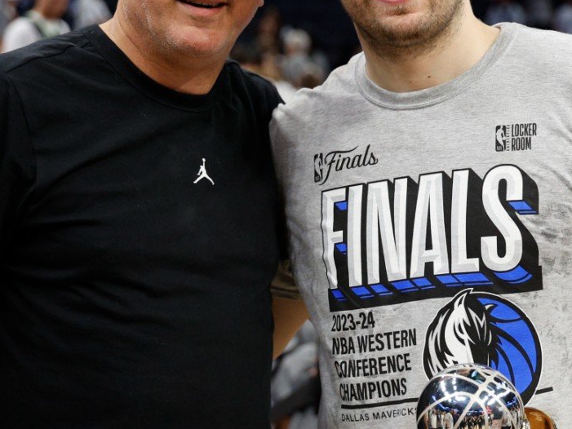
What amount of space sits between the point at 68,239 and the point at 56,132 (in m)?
0.16

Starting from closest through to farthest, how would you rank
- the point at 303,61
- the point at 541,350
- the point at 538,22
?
the point at 541,350
the point at 303,61
the point at 538,22

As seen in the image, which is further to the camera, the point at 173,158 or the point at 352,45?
the point at 352,45

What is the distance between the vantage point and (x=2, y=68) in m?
2.04

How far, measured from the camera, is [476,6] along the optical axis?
22.2m

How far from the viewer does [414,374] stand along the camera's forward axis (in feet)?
6.48

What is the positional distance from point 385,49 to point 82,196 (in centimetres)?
51

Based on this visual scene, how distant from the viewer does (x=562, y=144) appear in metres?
1.99

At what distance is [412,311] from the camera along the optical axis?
6.54ft

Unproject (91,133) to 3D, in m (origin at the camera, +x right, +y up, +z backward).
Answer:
(-0.29, 0.12, -2.04)

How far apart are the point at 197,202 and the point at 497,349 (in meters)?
0.50

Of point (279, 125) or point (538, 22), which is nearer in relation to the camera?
point (279, 125)

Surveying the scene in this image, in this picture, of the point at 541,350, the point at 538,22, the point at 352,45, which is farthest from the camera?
the point at 538,22

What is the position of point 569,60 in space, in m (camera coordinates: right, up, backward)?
(0.42, 0.23, -2.03)

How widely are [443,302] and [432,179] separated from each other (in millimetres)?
186

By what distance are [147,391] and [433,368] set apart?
16.4 inches

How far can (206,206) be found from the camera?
207cm

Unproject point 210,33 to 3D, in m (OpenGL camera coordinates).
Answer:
(-0.12, 0.28, -2.11)

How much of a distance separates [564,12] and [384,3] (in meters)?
18.5

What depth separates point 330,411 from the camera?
2.09m

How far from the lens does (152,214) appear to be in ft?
6.62

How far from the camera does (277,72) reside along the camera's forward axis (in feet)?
36.0

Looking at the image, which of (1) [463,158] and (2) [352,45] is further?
(2) [352,45]
